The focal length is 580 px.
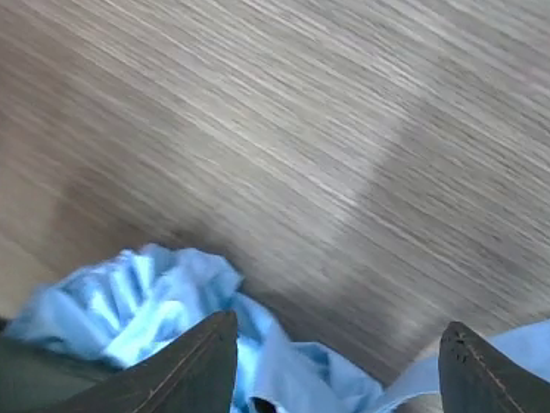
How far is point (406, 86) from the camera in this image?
20.2 cm

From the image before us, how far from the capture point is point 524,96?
0.612 feet

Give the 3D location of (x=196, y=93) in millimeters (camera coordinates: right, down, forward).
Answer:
(-30, -44, 237)

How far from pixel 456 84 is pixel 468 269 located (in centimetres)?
6.4

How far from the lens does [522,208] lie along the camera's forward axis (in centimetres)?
19.0

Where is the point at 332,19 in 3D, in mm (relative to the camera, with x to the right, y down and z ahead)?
(21, -66, 211)

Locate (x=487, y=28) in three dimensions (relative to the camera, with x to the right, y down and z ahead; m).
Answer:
(0.070, -0.059, 0.189)

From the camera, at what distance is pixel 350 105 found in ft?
0.694

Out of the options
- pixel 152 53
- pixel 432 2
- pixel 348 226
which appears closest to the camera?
pixel 432 2

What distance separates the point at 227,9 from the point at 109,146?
7.7 centimetres

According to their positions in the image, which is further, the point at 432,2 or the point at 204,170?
the point at 204,170

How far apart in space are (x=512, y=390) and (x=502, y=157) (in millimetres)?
120

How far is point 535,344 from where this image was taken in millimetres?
192

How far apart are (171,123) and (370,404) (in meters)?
0.136

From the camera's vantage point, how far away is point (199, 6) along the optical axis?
0.760 feet

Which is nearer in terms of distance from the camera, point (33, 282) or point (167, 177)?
point (167, 177)

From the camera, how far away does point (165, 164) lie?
0.246m

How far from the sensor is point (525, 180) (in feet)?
0.620

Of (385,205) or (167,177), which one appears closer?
(385,205)

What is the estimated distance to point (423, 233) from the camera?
0.205m

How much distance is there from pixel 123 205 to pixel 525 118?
166 mm

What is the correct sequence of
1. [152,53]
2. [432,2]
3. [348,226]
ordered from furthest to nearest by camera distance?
[152,53] → [348,226] → [432,2]

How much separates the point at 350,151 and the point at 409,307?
6.2 centimetres
